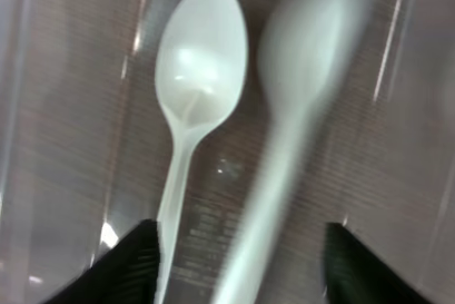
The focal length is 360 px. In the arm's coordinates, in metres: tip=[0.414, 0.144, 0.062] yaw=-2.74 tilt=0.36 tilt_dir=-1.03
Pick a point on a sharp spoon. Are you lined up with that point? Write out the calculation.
Sharp spoon: pixel (203, 51)
Going straight down, the gripper lands at: (249, 169)
Offset right in the picture ≈ -0.015 m
Offset up in the picture ≈ 0.051 m
Picture right, in the arm's axes = (cos(yaw), sin(yaw)) = (cos(-2.74), sin(-2.74)) = (-0.920, -0.391)
Picture up, in the arm's axes = (-sin(yaw), cos(yaw)) = (0.391, -0.920)
Move = offset right × picture right + offset up × picture up = -0.015 × (-0.920, -0.391) + 0.051 × (0.391, -0.920) = (0.034, -0.041) m
New position = tip + move = (0.414, 0.144) + (0.034, -0.041) = (0.448, 0.103) m
Distance to move = √(0.034² + (-0.041)²) = 0.053 m
Lined up (within 0.02 m)? 0.053 ≥ 0.02, so no
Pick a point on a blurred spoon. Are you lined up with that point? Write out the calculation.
Blurred spoon: pixel (280, 145)
Going straight down, the gripper lands at: (249, 169)
Offset right in the picture ≈ 0.015 m
Offset up in the picture ≈ 0.011 m
Picture right, in the arm's axes = (cos(yaw), sin(yaw)) = (cos(-2.74), sin(-2.74)) = (-0.920, -0.391)
Picture up, in the arm's axes = (-sin(yaw), cos(yaw)) = (0.391, -0.920)
Move = offset right × picture right + offset up × picture up = 0.015 × (-0.920, -0.391) + 0.011 × (0.391, -0.920) = (-0.009, -0.016) m
New position = tip + move = (0.414, 0.144) + (-0.009, -0.016) = (0.405, 0.128) m
Distance to move = √((-0.009)² + (-0.016)²) = 0.018 m
Lined up (within 0.02 m)? 0.018 < 0.02, so yes
